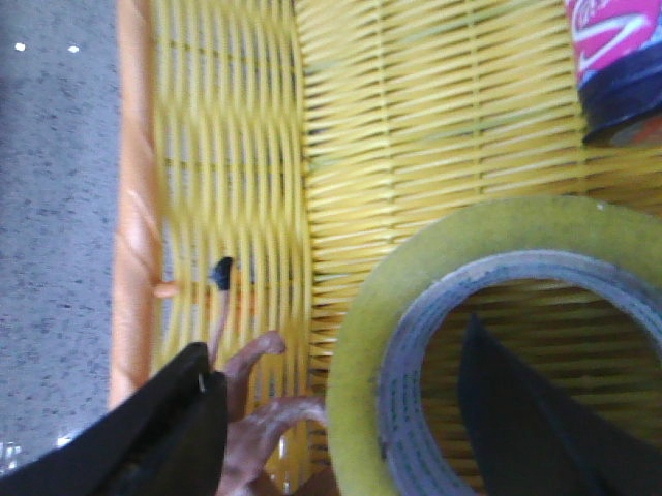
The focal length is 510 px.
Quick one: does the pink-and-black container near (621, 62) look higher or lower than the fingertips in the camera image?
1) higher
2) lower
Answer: 1
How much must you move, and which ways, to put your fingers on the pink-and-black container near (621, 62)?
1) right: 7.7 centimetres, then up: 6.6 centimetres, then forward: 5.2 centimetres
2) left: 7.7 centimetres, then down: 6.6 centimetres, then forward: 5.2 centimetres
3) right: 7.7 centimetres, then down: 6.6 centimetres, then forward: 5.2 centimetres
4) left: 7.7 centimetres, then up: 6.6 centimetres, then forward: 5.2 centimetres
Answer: 1
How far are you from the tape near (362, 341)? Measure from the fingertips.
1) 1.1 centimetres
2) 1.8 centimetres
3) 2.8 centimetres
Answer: 3
